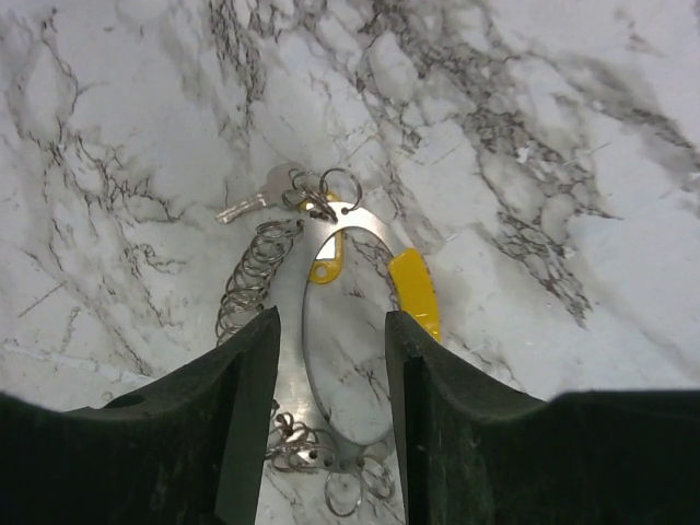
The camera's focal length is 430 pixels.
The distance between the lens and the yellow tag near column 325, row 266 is 222 millimeters.
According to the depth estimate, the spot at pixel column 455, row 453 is 59 millimeters from the camera.
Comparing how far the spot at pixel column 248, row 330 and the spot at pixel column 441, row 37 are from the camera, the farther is the spot at pixel column 441, row 37.
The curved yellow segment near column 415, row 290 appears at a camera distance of 218 millimeters.
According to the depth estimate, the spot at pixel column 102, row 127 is 237 millimeters from the camera.
